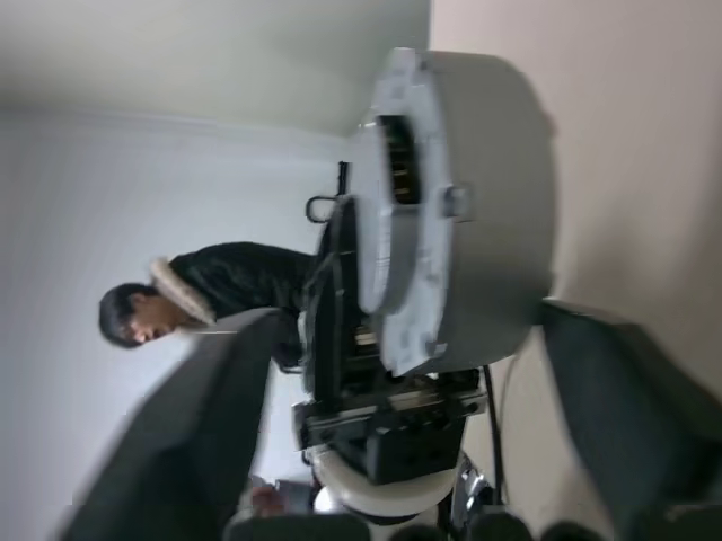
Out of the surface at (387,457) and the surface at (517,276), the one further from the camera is the surface at (387,457).
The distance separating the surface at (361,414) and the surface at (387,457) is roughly 1.7 cm.
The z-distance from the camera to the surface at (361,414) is 15.3 cm.
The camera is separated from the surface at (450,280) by 8.2 cm.
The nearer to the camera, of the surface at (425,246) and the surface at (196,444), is the surface at (196,444).
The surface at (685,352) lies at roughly 14.8 cm from the camera.
